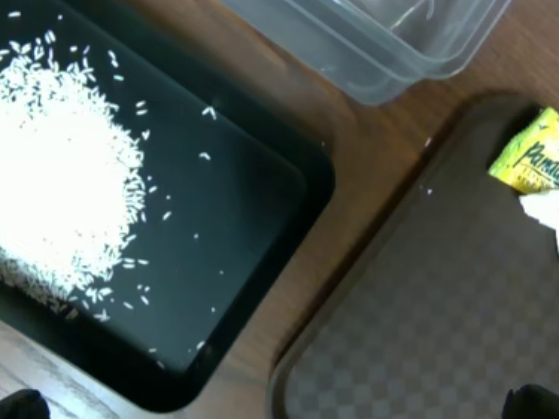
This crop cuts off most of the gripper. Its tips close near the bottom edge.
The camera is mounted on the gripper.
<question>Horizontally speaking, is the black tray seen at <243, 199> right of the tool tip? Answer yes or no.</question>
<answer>No.</answer>
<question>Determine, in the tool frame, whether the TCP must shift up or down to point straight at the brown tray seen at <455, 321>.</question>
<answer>Down.</answer>
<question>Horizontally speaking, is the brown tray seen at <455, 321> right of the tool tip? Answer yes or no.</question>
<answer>Yes.</answer>
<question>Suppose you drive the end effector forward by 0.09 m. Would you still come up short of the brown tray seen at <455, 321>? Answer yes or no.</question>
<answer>Yes.</answer>
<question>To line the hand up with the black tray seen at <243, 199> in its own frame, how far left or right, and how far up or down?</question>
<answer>Left 2.1 cm, down 4.5 cm.</answer>
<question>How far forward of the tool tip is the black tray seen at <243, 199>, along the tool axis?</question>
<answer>~23.4 cm.</answer>
